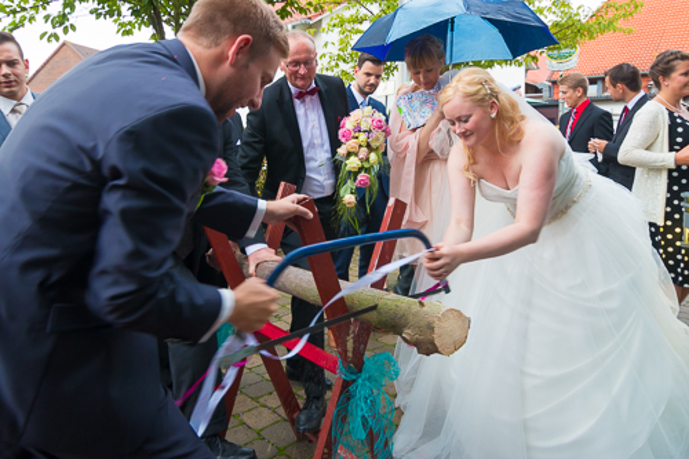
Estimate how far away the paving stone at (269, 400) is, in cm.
358.0
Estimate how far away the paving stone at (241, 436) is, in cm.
314.3
